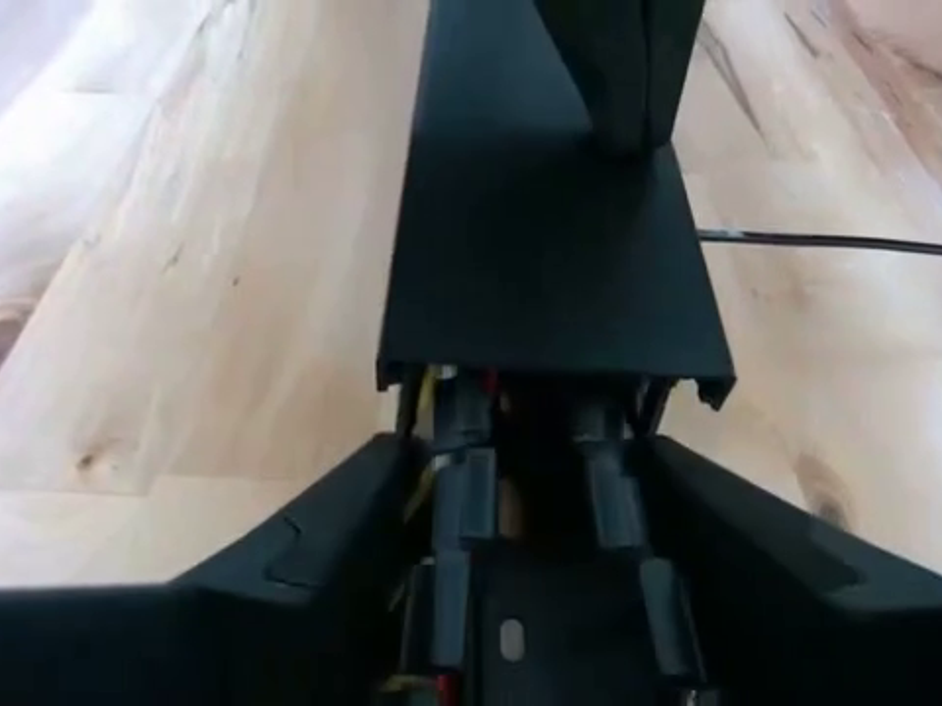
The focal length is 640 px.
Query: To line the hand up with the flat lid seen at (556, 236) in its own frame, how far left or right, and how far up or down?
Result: right 0.4 centimetres; up 3.8 centimetres
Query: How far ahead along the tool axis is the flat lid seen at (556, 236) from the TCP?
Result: 1.4 centimetres
